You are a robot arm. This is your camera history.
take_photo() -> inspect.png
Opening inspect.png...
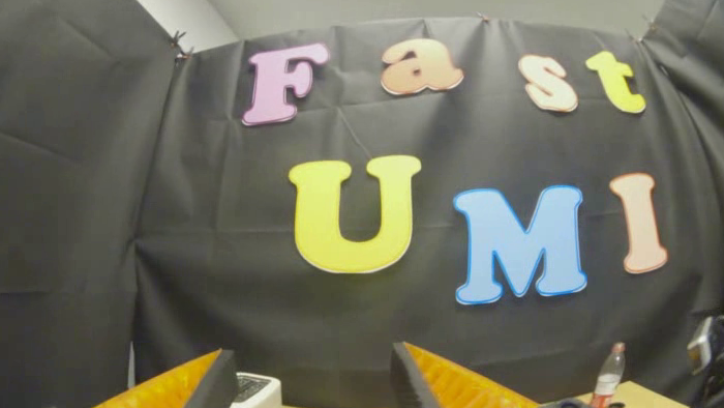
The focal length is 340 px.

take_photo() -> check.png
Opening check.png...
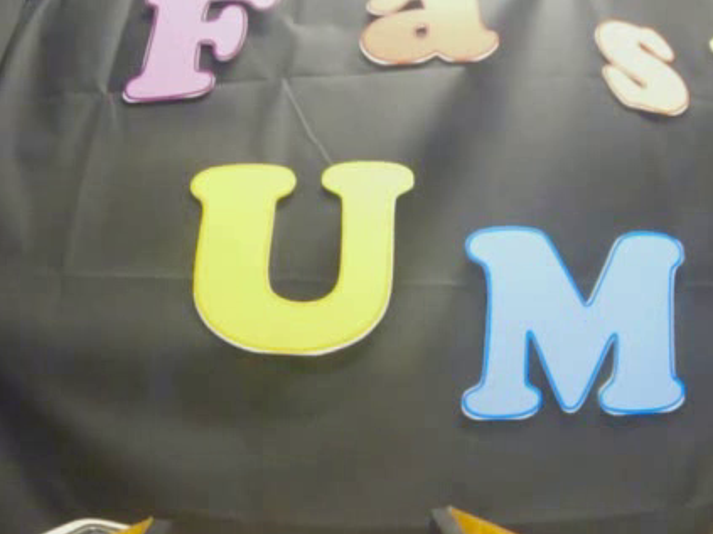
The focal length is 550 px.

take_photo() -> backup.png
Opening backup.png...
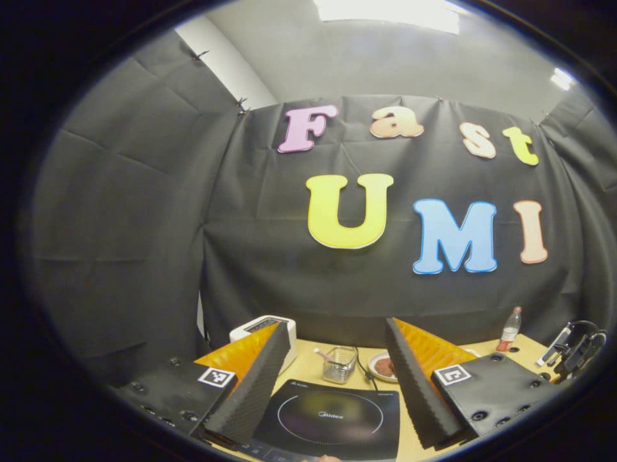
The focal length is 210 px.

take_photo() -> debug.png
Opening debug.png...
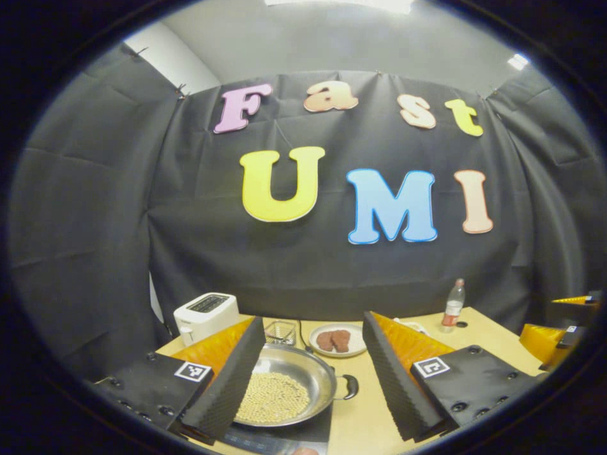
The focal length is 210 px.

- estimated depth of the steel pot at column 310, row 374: 33.5 cm
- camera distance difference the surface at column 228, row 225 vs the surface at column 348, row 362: 32.8 cm
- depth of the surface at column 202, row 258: 81.4 cm
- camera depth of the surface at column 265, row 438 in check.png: 76.2 cm
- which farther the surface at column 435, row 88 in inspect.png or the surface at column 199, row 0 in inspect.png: the surface at column 199, row 0 in inspect.png
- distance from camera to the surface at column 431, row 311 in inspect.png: 78.3 cm
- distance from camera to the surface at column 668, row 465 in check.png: 71.7 cm
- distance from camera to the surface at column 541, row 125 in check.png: 89.1 cm
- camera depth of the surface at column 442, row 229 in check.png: 83.8 cm
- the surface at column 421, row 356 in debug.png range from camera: 7.0 cm
